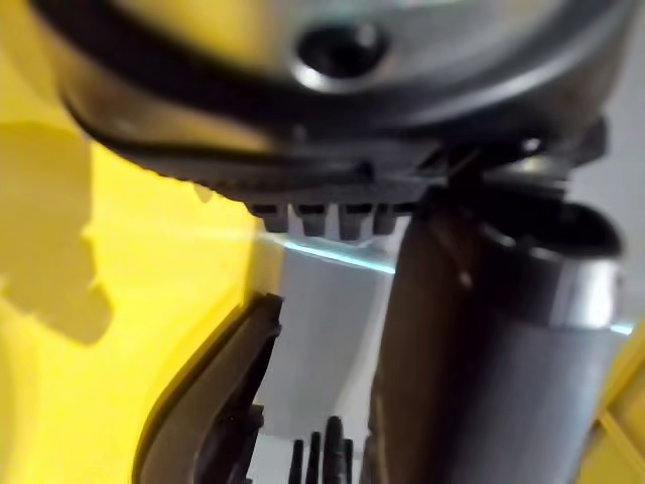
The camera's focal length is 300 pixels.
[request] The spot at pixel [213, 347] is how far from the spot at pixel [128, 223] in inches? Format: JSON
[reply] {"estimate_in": 3.7}
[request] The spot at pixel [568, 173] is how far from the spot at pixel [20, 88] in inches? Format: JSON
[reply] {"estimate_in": 4.6}
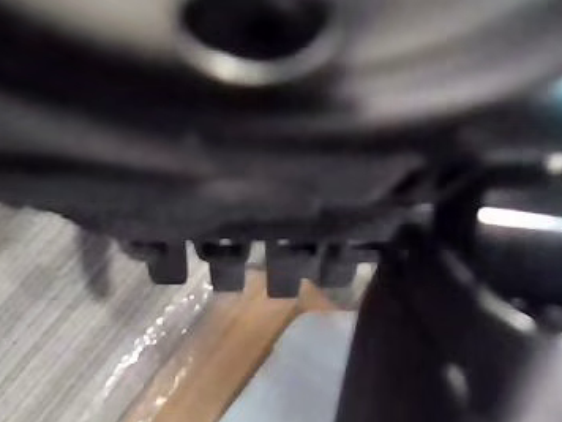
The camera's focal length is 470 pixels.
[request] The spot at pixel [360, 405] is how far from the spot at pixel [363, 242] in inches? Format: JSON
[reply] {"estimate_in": 1.1}
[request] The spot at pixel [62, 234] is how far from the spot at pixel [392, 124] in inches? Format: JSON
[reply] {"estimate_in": 24.6}
